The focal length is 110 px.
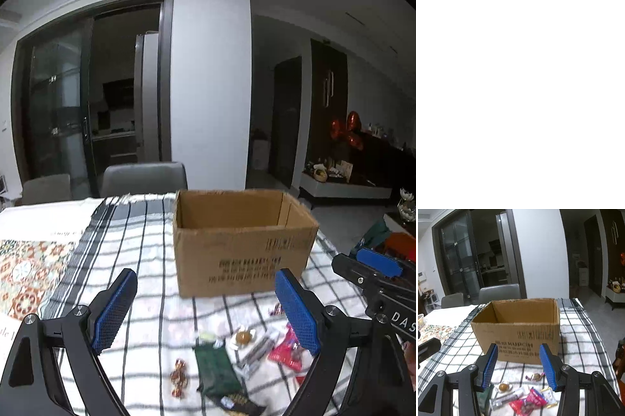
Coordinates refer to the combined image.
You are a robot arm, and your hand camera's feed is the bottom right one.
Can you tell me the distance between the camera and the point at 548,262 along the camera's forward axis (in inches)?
50.32

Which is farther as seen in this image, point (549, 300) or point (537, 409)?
point (549, 300)

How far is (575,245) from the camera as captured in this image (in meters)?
2.77

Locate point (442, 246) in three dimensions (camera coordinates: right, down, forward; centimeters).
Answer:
(-146.1, -124.8, 141.6)

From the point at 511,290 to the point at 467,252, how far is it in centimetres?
131.5

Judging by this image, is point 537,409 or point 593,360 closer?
point 537,409

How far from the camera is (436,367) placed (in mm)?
312

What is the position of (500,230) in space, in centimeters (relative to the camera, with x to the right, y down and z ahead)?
(-31.5, -126.4, 136.7)

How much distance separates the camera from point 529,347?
0.887ft

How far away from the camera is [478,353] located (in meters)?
0.38

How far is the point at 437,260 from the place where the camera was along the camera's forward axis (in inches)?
58.23

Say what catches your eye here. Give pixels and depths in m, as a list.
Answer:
- red packet (527, 402): 0.192 m
- wrapped candy (536, 376): 0.257 m
- round amber candy (503, 387): 0.241 m

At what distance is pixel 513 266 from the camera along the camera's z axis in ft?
4.97

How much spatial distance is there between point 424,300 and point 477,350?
223.5cm

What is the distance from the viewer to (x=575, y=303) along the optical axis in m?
0.62

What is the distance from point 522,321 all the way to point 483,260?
12.720ft

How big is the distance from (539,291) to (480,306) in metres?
0.91

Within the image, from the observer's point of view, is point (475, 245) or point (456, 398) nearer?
point (456, 398)
